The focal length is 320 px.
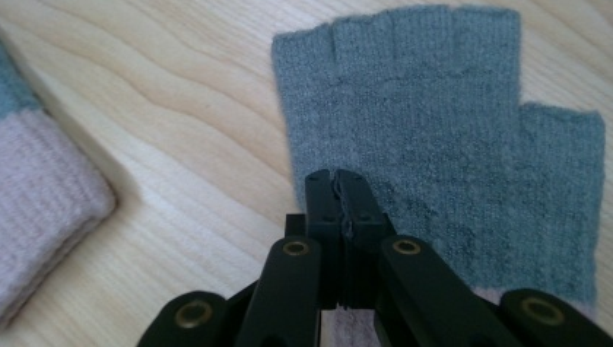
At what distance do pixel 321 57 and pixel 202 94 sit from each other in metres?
0.05

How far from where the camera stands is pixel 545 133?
0.307 feet

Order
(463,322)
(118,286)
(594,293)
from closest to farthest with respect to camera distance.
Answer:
(463,322) < (594,293) < (118,286)

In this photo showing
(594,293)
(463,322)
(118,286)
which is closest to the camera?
(463,322)

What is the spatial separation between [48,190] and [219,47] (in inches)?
3.21

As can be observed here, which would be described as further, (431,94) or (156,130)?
(156,130)

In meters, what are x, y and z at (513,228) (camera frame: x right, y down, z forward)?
(0.061, 0.016, 0.093)

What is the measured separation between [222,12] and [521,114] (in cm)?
11.6

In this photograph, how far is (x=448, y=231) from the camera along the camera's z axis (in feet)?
0.31

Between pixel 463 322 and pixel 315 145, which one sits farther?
pixel 315 145

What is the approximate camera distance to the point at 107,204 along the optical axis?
11.7 cm

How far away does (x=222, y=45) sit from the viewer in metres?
0.13

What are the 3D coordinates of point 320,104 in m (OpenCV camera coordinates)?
(0.004, -0.022, 0.101)

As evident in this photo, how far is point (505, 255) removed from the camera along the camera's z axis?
0.09 m

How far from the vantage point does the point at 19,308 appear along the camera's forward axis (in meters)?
0.12

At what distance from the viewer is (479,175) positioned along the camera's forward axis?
3.74 inches

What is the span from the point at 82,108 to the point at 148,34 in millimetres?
42

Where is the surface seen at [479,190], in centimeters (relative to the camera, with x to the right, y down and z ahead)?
(5.2, 0.5, 9.5)

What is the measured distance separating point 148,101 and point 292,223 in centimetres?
8.6

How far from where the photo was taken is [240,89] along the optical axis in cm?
12.6

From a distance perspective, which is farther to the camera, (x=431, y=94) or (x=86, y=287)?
(x=86, y=287)

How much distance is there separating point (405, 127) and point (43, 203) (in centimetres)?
12.5

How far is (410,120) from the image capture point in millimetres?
98
